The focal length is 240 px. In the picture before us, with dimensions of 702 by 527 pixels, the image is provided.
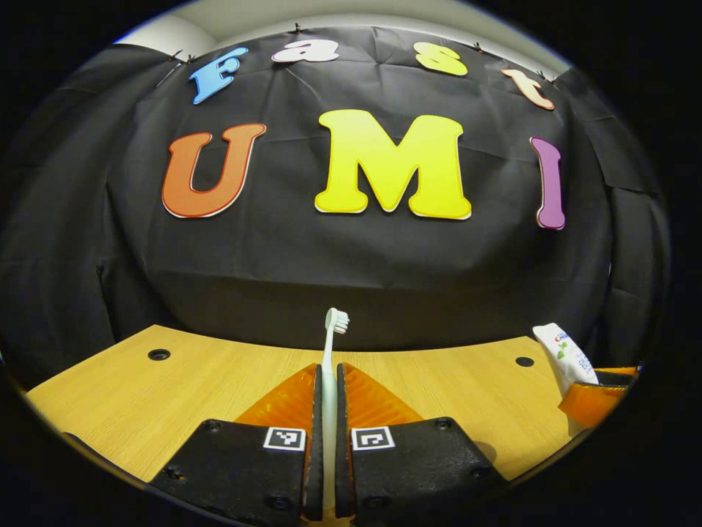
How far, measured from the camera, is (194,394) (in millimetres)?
243

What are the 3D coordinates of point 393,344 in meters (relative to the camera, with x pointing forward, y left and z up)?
(0.498, -0.100, -0.208)

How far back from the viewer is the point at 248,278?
0.457 metres

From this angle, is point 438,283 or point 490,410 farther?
point 438,283

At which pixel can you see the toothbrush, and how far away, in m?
(329, 380), 0.118 m

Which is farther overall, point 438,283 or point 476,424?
point 438,283

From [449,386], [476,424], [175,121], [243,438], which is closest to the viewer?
[243,438]

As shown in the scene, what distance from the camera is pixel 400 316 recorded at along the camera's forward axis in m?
0.486

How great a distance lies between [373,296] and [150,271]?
560 millimetres

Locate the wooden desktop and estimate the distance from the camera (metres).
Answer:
(174, 396), 0.220 metres

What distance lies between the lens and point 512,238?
0.456m

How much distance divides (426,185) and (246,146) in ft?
1.390

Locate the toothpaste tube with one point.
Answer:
(564, 355)

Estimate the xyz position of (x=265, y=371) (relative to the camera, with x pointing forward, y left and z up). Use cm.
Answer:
(35.7, 15.1, -22.0)

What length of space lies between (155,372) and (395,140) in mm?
714

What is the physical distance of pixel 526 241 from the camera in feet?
1.502

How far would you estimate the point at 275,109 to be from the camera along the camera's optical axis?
45.0 centimetres

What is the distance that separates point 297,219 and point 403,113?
0.387 metres

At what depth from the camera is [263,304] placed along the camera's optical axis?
46.7 cm

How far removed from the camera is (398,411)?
0.084m
